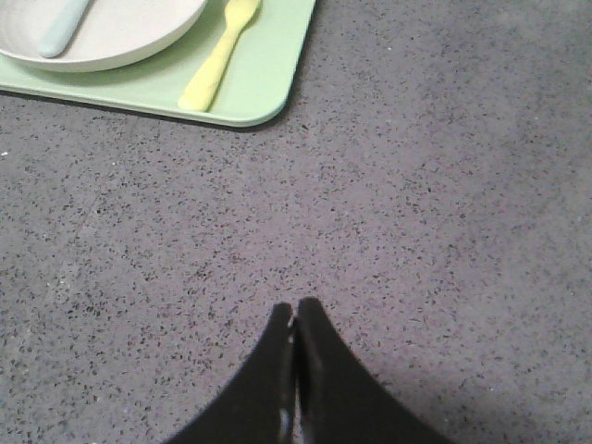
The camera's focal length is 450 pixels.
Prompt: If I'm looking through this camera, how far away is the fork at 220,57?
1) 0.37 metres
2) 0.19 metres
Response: 1

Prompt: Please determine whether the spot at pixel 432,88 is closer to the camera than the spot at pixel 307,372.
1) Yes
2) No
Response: 2

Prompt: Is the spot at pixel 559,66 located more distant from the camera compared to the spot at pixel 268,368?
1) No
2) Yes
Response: 2

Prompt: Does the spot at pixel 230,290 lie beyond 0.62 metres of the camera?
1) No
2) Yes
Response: 1

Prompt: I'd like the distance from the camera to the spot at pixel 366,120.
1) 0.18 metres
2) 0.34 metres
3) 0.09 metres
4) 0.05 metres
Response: 2

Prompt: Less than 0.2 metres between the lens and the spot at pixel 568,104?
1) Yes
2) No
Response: 2

